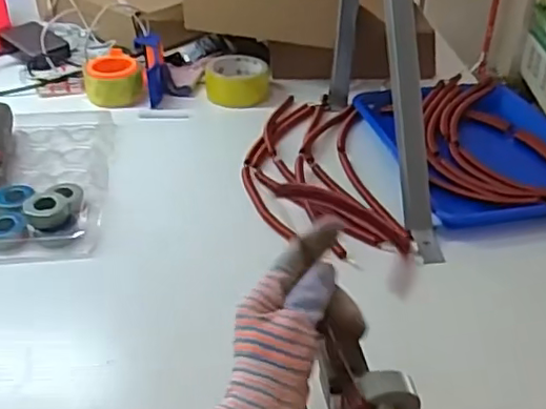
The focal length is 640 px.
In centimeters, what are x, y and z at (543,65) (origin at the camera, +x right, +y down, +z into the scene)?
(100.0, -51.3, 237.6)

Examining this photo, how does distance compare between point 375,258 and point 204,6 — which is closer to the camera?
point 375,258

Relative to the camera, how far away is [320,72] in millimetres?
1048

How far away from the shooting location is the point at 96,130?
0.882 metres

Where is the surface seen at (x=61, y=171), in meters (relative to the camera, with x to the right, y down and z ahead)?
(-0.263, -0.040, 0.791)

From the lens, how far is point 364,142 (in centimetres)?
86.5

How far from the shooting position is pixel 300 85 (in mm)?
1067

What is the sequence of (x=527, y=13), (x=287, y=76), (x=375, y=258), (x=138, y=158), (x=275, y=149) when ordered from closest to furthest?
1. (x=375, y=258)
2. (x=275, y=149)
3. (x=138, y=158)
4. (x=287, y=76)
5. (x=527, y=13)

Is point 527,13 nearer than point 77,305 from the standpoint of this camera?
No

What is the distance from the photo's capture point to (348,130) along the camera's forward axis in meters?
0.891

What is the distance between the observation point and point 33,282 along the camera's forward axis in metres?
0.883

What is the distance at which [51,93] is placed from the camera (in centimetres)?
99.3

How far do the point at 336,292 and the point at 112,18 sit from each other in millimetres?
779

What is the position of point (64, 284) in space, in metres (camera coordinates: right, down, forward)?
(-0.300, 0.115, 0.913)

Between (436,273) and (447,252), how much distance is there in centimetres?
2.6

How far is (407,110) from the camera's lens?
2.297ft

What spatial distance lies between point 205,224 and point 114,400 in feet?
0.972

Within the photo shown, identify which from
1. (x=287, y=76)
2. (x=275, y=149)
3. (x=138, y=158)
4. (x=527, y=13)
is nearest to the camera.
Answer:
(x=275, y=149)

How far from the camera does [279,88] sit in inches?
40.60

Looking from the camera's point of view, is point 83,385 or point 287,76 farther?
point 287,76

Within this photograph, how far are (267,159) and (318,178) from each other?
7.8 centimetres

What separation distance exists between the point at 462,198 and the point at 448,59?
0.397 m

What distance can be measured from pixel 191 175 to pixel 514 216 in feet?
1.547
